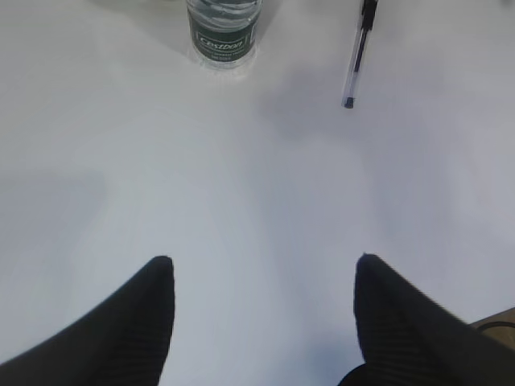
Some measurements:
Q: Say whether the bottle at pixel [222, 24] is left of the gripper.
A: yes
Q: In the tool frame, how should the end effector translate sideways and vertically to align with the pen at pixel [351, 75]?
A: Move the gripper 8.8 centimetres to the right and 2.8 centimetres up.
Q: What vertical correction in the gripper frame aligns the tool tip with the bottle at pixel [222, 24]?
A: Go 7.5 centimetres up.
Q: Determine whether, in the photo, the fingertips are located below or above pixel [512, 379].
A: In the photo, the fingertips are above pixel [512, 379].
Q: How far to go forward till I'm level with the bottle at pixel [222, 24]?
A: Something like 21.8 centimetres.
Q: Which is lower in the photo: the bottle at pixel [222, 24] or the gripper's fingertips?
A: The gripper's fingertips are lower in the photo.
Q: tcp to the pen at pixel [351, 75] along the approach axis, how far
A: About 30.2 centimetres.
